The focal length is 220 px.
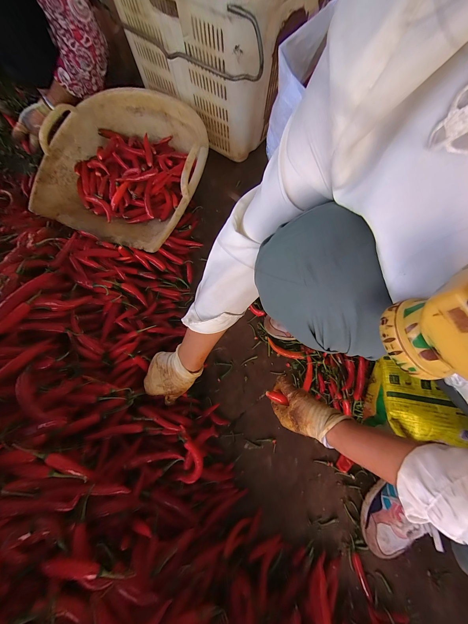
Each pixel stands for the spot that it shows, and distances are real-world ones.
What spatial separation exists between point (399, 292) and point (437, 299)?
4.8 centimetres

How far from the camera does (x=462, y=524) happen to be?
210 millimetres

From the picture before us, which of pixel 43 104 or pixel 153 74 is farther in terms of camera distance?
pixel 153 74

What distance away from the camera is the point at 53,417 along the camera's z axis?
1.238 feet

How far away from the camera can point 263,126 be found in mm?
703

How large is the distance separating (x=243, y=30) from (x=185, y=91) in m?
0.251

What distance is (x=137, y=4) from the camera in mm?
467

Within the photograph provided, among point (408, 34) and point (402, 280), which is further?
point (402, 280)

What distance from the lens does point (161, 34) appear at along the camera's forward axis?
496 millimetres

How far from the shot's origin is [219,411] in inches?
20.92

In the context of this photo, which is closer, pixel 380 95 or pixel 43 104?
pixel 380 95

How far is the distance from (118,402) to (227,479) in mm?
285

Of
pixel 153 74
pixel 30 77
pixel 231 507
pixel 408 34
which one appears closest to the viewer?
pixel 408 34

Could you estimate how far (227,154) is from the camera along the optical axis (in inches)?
29.66

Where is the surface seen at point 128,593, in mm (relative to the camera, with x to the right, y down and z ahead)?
(-149, 399, 316)

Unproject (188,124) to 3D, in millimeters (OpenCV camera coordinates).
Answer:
(-122, -507, 604)

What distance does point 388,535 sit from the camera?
1.411 ft

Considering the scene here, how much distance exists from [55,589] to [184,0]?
97.3 cm

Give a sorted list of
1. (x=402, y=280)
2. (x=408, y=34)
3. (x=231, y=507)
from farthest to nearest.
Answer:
(x=231, y=507), (x=402, y=280), (x=408, y=34)

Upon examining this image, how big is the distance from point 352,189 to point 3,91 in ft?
3.672

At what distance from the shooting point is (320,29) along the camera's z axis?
38.7 cm

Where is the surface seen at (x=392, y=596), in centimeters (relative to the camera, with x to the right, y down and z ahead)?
(31.3, 56.3, 44.1)

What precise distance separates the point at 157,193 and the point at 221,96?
0.297 m
